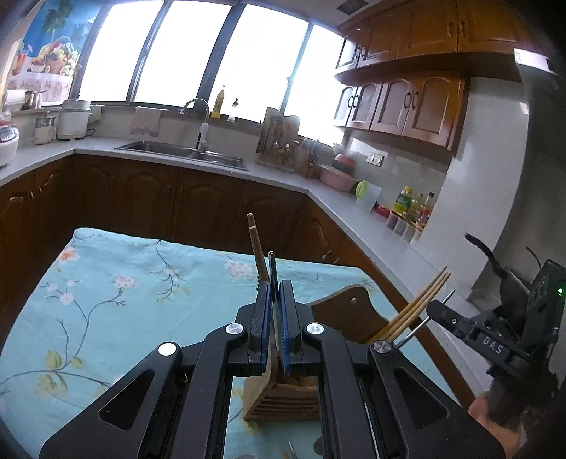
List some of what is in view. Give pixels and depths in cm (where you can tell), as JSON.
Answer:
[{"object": "wooden utensil holder", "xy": [279, 403], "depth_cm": 15.6}, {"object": "windows", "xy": [184, 53]}, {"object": "floral tablecloth", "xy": [117, 300], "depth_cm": 26.9}, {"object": "worktop", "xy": [105, 282], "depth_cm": 28.6}]

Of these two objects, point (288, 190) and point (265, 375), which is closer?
point (265, 375)

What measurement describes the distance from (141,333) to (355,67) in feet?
5.404

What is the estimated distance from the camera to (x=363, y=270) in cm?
66.8

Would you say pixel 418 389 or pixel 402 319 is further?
pixel 402 319

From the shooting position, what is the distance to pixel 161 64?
1.204 meters

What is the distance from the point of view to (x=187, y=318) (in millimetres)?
299

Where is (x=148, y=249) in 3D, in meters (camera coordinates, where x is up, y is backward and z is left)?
(-0.036, -0.405, 0.262)

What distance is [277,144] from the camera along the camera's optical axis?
1372 millimetres

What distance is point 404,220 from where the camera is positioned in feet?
2.950

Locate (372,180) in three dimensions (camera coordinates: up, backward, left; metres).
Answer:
(0.373, -1.433, -0.723)

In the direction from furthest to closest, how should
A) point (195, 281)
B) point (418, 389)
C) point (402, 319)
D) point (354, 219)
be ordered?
point (354, 219) > point (195, 281) > point (402, 319) > point (418, 389)

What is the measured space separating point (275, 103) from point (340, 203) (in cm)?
106.5

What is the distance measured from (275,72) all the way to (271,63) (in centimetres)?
9.3

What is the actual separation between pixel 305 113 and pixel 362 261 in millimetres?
1460

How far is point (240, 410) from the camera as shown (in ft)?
0.638

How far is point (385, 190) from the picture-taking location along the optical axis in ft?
4.232

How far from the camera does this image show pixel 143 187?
3.253ft
